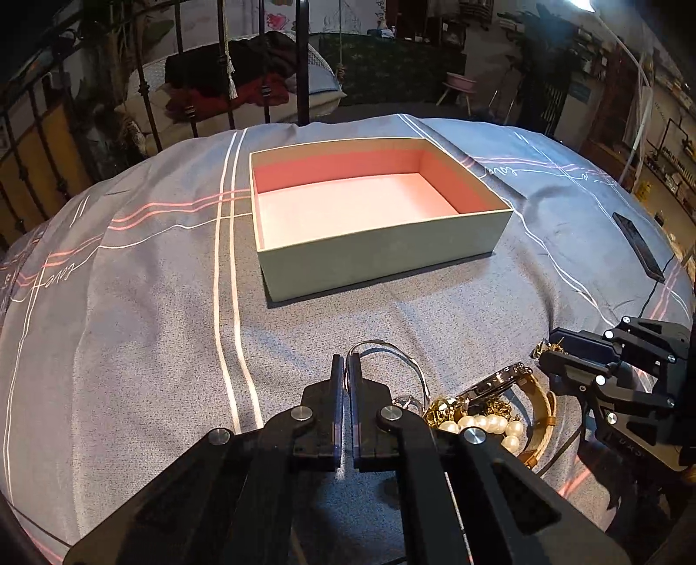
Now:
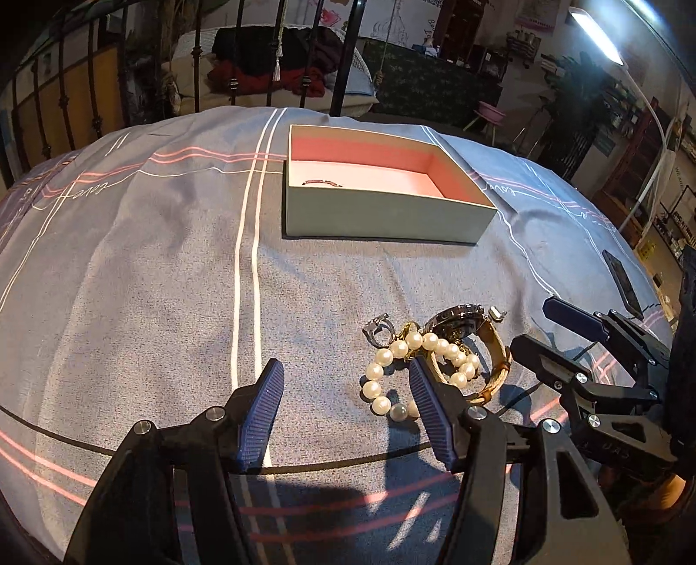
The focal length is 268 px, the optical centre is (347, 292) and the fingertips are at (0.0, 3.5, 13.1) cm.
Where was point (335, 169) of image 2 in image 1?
[313, 193]
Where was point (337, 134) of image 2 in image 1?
[308, 151]
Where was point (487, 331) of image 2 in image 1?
[528, 382]
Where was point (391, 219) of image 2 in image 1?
[393, 254]
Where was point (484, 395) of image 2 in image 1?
[530, 461]
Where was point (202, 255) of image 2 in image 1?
[181, 353]
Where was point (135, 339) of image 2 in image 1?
[141, 468]
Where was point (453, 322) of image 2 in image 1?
[494, 392]
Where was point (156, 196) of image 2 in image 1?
[120, 277]
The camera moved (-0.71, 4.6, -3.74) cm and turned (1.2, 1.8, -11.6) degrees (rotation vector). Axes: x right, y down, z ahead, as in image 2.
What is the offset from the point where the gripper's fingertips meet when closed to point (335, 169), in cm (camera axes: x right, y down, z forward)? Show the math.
In image 1: (313, 193)
Lens distortion: too large to triangulate
Estimated depth ≈ 29.7 cm
Right of the camera ≈ -1.5 cm
Down from the camera ≈ -14.8 cm
From the fingertips = (right, down, depth) − fingertips = (-1.5, -14.8, 29.7) − (0.0, 3.5, 13.1) = (-1.5, -18.3, 16.6) cm
Between the fingers? no
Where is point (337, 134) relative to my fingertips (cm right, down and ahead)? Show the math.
In image 1: (308, 151)
Lens distortion: too large to triangulate
Estimated depth ≈ 27.8 cm
Right of the camera ≈ -1.2 cm
Down from the camera ≈ -18.8 cm
From the fingertips = (right, down, depth) − fingertips = (-1.2, -18.8, 27.8) − (0.0, 3.5, 13.1) = (-1.2, -22.3, 14.7) cm
Between the fingers? no
